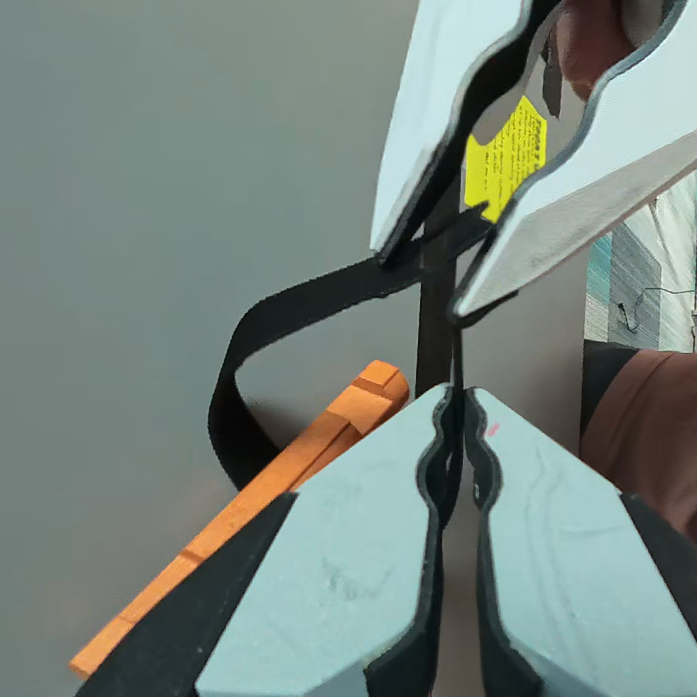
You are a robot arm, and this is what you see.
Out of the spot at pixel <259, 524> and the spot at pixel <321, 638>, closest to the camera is the spot at pixel <321, 638>.
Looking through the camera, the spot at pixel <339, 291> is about 13.2 centimeters away.
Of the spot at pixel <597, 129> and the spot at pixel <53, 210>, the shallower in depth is the spot at pixel <597, 129>.
